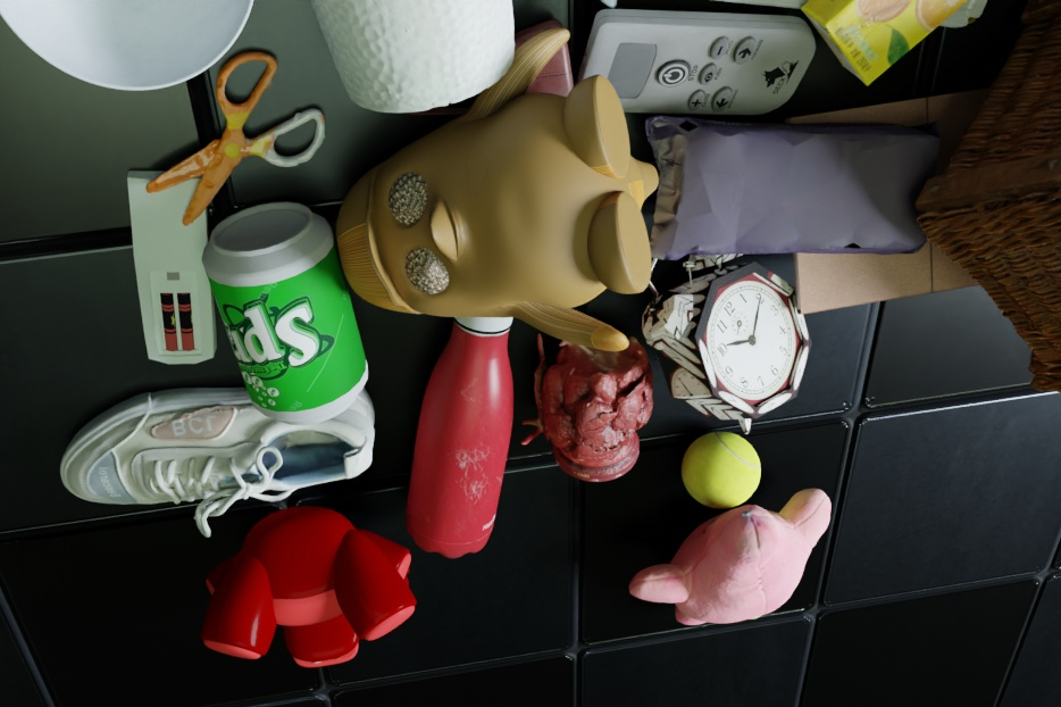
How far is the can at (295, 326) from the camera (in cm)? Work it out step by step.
Edge pixels: (257, 205), (321, 422)
Actual size across the line of sight ≈ 15.7 cm
Size in pixels = √((321 − 257)² + (422 − 205)²) = 226 px
Focal length ≈ 1040 px
Depth = focal length × actual size / size in pixels = 1040 × 15.7 / 226 = 72.2 cm
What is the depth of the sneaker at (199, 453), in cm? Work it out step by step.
Edge pixels: (60, 461), (371, 461)
Actual size across the line of sight ≈ 23.3 cm
Size in pixels = 371 − 60 = 311 px
Depth = focal length × actual size / size in pixels = 1040 × 23.3 / 311 = 77.9 cm
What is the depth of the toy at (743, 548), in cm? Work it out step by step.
Edge pixels: (630, 594), (831, 519)
Actual size across the line of sight ≈ 18.6 cm
Size in pixels = √((831 − 630)² + (594 − 519)²) = 215 px
Depth = focal length × actual size / size in pixels = 1040 × 18.6 / 215 = 90.0 cm
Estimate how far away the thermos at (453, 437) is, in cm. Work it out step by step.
Edge pixels: (483, 317), (444, 556)
Actual size across the line of sight ≈ 18.7 cm
Size in pixels = √((483 − 444)² + (556 − 317)²) = 242 px
Depth = focal length × actual size / size in pixels = 1040 × 18.7 / 242 = 80.4 cm
